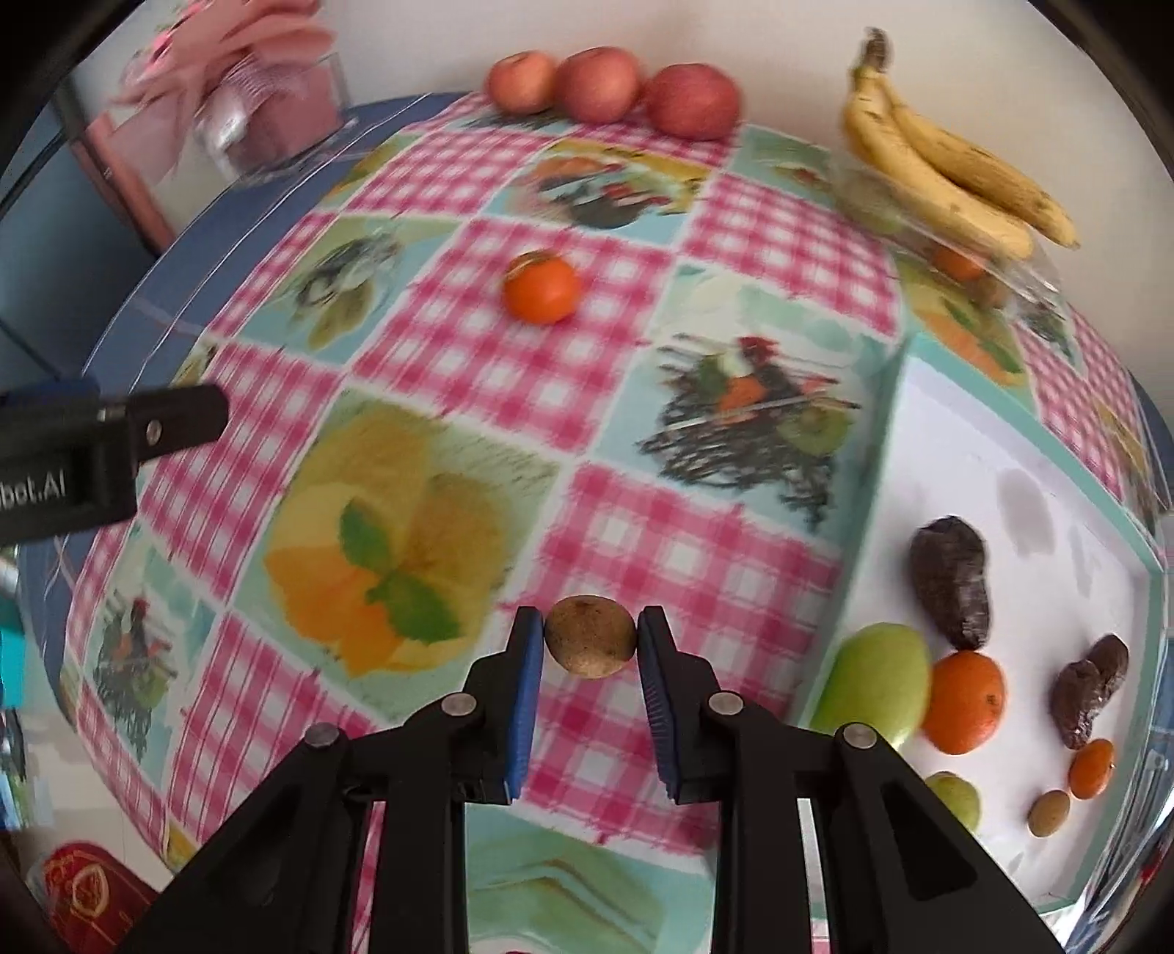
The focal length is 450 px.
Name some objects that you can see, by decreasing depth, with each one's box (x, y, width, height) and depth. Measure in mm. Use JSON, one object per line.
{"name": "clear plastic container", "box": [828, 150, 243, 173], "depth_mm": 181}
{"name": "small orange fruit", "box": [503, 250, 79, 75], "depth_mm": 165}
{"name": "dark brown date", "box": [909, 516, 82, 133], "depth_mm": 115}
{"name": "small brown nut", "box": [544, 595, 93, 84], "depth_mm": 109}
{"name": "green apple", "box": [810, 622, 121, 126], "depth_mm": 102}

